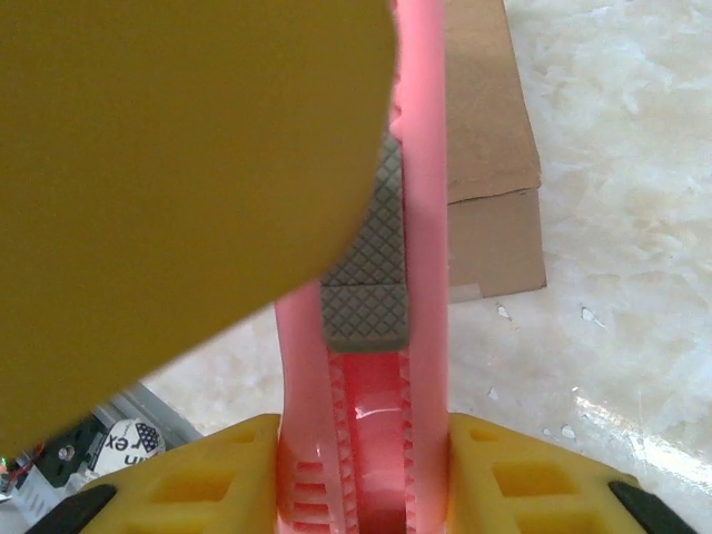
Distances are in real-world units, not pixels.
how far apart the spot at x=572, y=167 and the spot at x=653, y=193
52 millimeters

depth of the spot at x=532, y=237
197 millimeters

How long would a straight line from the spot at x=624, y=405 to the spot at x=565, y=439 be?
40 millimeters

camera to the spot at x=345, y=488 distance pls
77 millimeters

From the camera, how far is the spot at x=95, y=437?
390 millimeters

